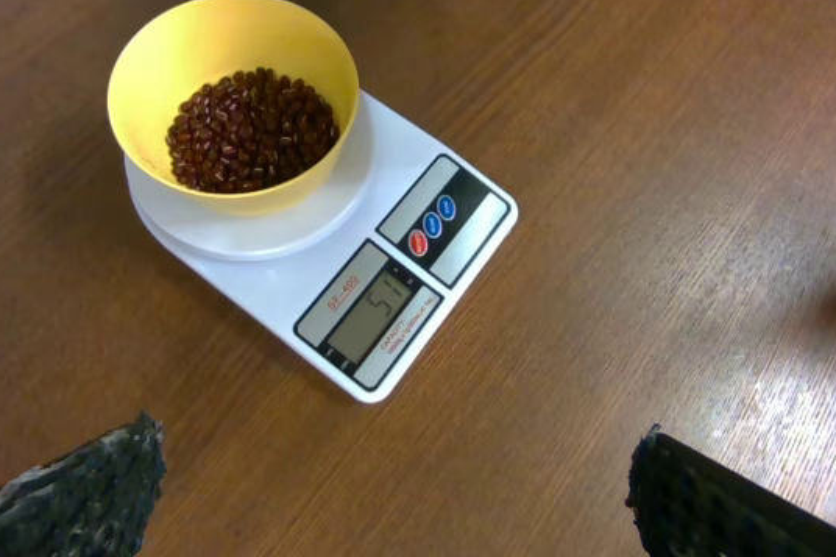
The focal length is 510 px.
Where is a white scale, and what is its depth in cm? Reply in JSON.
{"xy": [350, 269], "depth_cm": 28.5}
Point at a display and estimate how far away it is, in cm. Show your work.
Location: (384, 298)
Opposite edges: (341, 353), (398, 281)
Span in the image = sqrt((398 - 341)^2 + (353 - 281)^2) = 92 px
Actual span: about 5.1 cm
Distance from the camera = focal length * actual span / span in the image = 510 * 5.1 / 92 = 28.3 cm
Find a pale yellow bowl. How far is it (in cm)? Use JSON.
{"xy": [222, 35], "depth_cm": 27.8}
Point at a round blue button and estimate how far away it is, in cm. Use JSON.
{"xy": [443, 205], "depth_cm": 30.5}
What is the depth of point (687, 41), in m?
0.39
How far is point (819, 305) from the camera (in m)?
0.32
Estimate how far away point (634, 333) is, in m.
0.31
